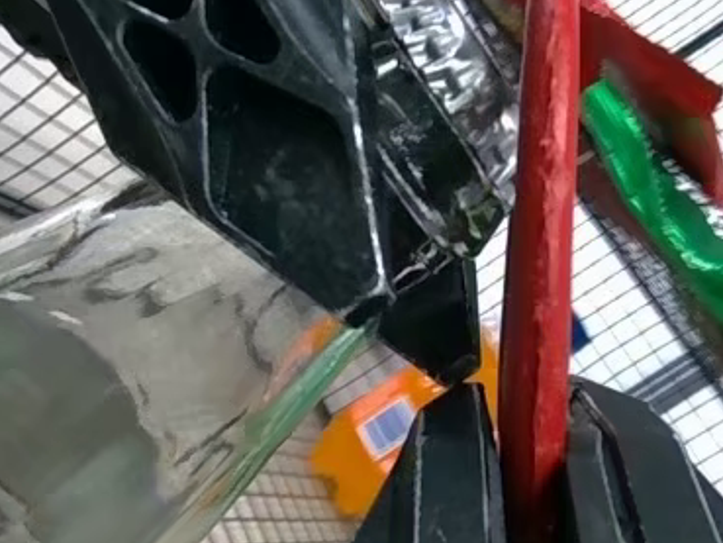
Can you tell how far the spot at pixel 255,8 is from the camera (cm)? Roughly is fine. 7 cm
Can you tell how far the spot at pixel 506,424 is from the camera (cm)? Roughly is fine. 7 cm
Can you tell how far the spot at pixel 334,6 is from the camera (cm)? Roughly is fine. 7 cm
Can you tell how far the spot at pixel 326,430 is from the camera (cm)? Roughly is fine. 42 cm
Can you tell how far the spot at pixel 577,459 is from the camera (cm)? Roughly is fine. 7 cm
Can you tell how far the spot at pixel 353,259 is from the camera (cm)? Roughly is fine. 7 cm
